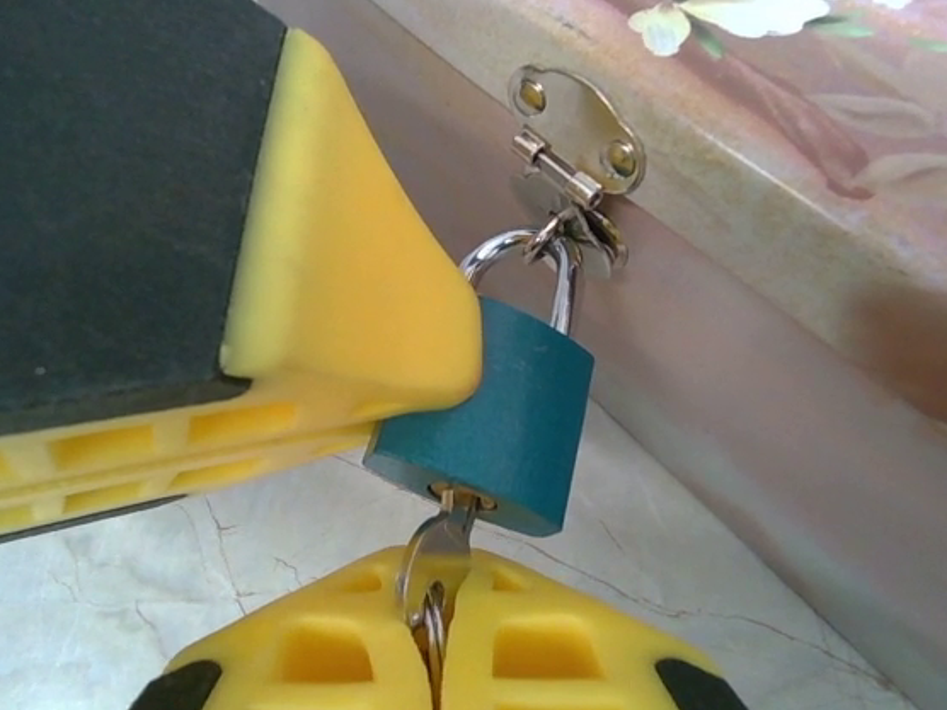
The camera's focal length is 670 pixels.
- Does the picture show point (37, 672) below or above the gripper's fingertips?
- Point (37, 672) appears below the gripper's fingertips in the picture.
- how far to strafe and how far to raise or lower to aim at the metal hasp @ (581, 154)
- That's 20 millimeters to the right and 54 millimeters up.
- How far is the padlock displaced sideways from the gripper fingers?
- It's 8 millimeters to the right.
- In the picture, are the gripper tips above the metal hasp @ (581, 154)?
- No.
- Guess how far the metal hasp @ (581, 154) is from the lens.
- Maybe 92 millimeters.
